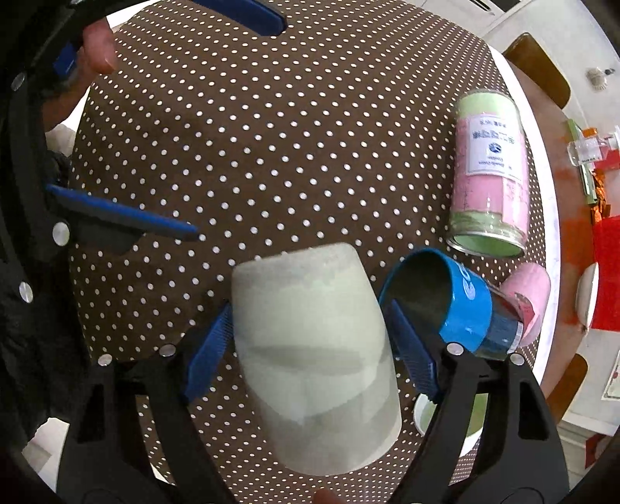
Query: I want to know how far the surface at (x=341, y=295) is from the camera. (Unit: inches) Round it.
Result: 3 in.
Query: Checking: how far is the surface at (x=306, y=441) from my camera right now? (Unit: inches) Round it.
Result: 3 in.
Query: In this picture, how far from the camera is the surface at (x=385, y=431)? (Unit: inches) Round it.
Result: 3 in.
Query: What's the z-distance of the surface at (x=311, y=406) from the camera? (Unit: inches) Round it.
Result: 3 in.
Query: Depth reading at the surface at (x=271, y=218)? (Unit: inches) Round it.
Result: 6 in.
